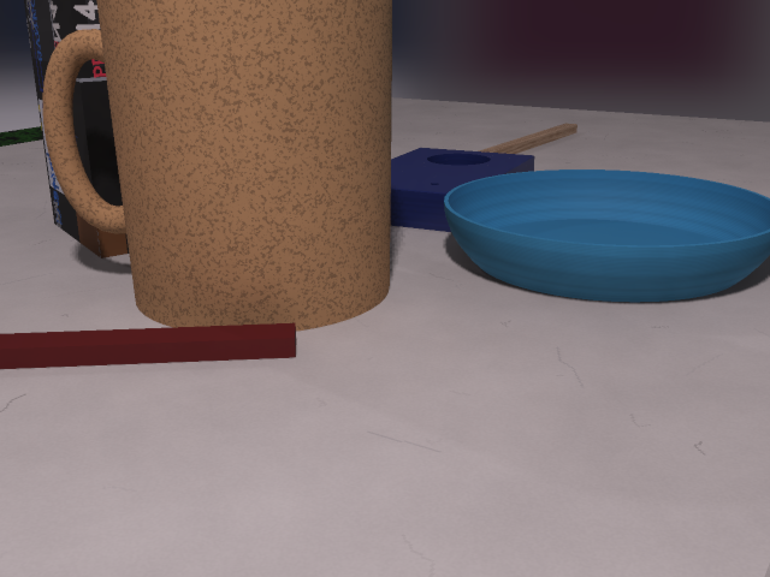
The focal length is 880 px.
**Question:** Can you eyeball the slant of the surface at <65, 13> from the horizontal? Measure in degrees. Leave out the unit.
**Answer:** 89

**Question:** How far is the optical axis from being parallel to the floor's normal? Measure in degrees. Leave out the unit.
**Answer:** 71

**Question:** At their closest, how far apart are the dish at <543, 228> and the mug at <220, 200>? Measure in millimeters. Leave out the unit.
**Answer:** 25

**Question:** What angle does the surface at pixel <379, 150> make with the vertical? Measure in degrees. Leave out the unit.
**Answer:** 1

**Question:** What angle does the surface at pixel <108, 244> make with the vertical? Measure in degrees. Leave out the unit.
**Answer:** 0

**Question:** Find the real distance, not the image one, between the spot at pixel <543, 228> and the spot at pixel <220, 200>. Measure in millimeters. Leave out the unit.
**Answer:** 167

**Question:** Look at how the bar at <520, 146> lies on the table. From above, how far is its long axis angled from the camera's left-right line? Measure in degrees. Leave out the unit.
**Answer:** 56

